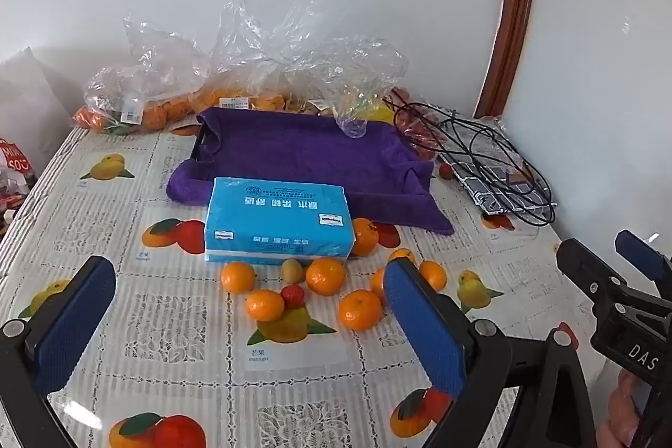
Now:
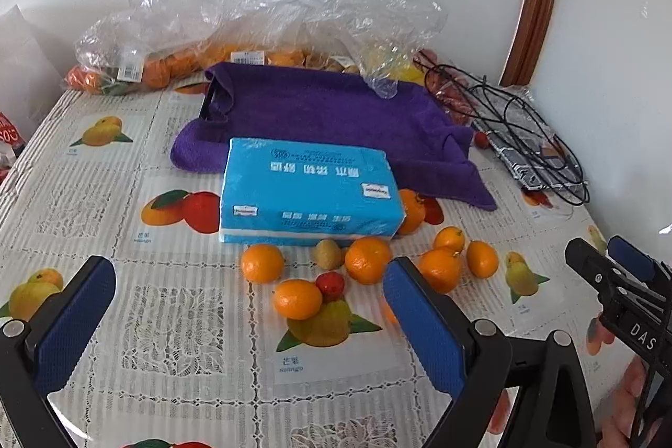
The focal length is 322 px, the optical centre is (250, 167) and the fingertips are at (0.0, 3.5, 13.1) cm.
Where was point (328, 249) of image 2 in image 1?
[292, 267]
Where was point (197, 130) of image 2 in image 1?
[188, 169]
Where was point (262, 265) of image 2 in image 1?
[237, 278]
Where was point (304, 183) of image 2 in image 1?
[271, 214]
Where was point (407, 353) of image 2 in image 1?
[356, 351]
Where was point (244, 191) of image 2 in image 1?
[223, 220]
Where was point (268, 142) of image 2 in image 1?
[245, 181]
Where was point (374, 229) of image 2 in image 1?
[329, 251]
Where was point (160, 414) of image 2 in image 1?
[154, 392]
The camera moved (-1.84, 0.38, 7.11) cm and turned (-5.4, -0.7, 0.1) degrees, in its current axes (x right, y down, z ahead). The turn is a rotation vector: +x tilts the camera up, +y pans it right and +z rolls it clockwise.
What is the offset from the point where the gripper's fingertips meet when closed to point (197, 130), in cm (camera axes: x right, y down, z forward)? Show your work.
Match in image 1: (188, 169)
Lens distortion: small
Corrected for the turn = (188, 169) rotated by (5.4, 0.7, -0.1) degrees = (192, 139)
Disparity in y = 139 - 130 = 9 px, too small to triangulate
Estimated depth ≈ 34.0 cm
Right of the camera = (x - centre x) · depth / focal length = (197 - 250) · 34.0 / 322 = -5.6 cm
Down from the camera = (y - centre y) · depth / focal length = (130 - 167) · 34.0 / 322 = -3.9 cm
From the fingertips = (right, down, depth) - fingertips = (-5.6, -3.9, 34.0) - (0.0, 3.5, 13.1) = (-5.6, -7.4, 20.9) cm
Between the fingers? no
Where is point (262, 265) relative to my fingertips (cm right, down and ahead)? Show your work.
Match in image 1: (237, 278)
Lens distortion: small
Corrected for the turn = (237, 278) rotated by (5.4, 0.7, -0.1) degrees = (241, 245)
Disparity in x = 241 - 262 = -21 px
Pixels from centre = 241 - 250 = -9 px
Depth = (focal length · move right - pixels from centre · move ahead) / disparity = (322 · (-1.84) - (-9) · 7.11) / (-21) = (-592.48 - (-63.99)) / (-21) = -528.49 / (-21) = 25.2 cm
Right of the camera ≈ 0.9 cm
Down from the camera ≈ 7.9 cm
From the fingertips = (right, down, depth) - fingertips = (0.9, 7.9, 25.2) - (0.0, 3.5, 13.1) = (0.9, 4.4, 12.1) cm
Between the fingers? no
